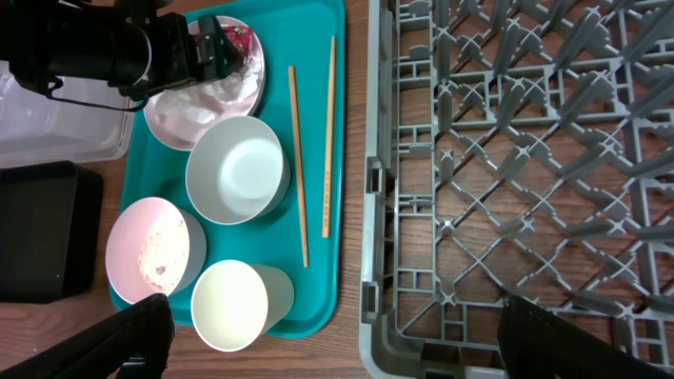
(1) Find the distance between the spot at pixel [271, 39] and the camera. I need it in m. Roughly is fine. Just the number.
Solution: 0.44
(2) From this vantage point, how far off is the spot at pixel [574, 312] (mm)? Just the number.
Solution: 280
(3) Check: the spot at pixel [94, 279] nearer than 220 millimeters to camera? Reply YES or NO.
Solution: NO.
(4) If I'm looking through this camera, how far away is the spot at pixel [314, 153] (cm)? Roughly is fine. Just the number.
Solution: 39
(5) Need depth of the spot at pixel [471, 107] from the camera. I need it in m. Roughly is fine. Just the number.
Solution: 0.35
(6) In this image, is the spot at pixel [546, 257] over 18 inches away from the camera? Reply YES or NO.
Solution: NO.
